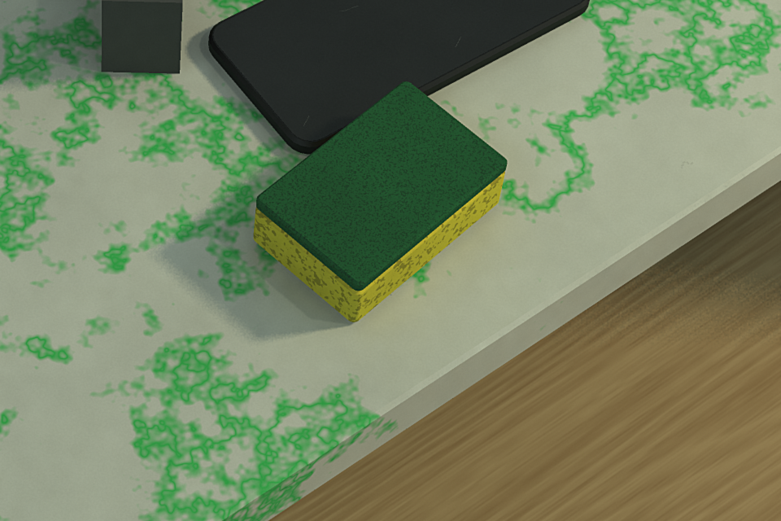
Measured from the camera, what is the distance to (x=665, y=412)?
1.794 m

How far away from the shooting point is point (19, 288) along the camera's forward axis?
101.2cm

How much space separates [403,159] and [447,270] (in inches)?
1.92

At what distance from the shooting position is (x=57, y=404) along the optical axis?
0.983 metres

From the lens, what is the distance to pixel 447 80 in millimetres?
1085

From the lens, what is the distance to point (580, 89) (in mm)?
1096

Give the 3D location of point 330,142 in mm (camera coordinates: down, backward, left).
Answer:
(-48, -1030, 24)

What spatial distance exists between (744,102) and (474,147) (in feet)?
0.449

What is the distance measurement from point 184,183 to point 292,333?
0.084 meters

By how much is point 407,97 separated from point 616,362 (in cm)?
79.4

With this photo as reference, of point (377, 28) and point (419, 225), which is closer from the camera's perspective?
point (419, 225)

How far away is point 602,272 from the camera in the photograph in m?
1.047

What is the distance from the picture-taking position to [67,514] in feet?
3.139

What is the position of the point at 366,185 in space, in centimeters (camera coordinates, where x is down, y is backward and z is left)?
(-3.0, -102.0, 1.0)

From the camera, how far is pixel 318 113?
3.493ft

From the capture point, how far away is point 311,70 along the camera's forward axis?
1077 millimetres

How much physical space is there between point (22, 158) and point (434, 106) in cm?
17.1

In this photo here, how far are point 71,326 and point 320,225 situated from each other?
0.106 metres

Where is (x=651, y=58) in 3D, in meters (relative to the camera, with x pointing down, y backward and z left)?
(-0.088, -1.109, -0.113)

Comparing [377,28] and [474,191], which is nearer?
[474,191]
